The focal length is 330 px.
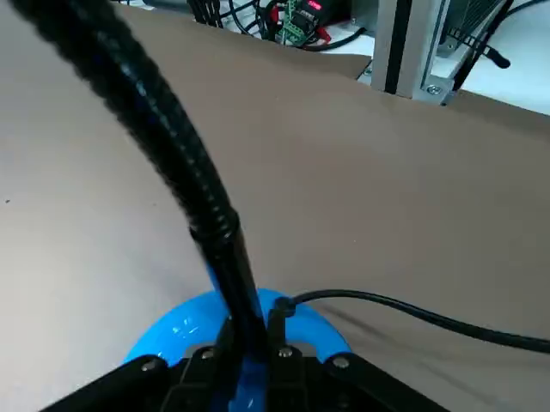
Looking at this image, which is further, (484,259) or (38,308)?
(38,308)

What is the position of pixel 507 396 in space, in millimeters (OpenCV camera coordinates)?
(112, 91, 160)

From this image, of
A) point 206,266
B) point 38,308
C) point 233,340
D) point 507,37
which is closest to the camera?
point 206,266

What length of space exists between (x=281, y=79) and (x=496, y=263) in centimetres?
24.2

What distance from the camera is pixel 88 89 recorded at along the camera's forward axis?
37.2cm

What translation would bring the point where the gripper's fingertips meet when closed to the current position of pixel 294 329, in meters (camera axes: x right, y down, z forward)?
(0.018, 0.010, 0.021)

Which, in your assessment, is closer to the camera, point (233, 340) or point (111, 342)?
point (233, 340)

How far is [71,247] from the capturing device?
0.818 feet

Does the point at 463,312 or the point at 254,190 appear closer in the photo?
the point at 463,312

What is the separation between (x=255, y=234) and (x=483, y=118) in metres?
0.20

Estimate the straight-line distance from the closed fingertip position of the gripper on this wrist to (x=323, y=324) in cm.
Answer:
4.3

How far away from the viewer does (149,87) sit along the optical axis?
0.05 metres

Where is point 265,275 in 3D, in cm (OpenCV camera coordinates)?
(-0.7, 4.4, 21.4)

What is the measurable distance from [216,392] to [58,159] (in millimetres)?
299

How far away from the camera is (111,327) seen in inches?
8.24

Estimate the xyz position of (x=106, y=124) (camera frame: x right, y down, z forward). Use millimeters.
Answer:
(-170, -84, 330)

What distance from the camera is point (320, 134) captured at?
27.7 cm

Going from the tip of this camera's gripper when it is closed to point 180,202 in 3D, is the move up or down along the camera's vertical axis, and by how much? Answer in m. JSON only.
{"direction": "up", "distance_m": 0.055}

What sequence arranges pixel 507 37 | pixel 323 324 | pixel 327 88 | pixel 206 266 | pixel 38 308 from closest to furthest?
pixel 206 266 → pixel 323 324 → pixel 38 308 → pixel 327 88 → pixel 507 37

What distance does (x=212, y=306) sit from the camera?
0.19 m

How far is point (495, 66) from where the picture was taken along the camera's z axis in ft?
1.01

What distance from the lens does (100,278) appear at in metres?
0.23

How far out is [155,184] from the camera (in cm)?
27.4

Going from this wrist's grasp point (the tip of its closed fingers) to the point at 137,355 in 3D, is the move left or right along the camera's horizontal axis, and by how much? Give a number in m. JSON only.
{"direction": "left", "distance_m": 0.065}

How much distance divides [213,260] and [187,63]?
35.2 centimetres

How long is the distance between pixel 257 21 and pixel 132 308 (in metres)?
0.36
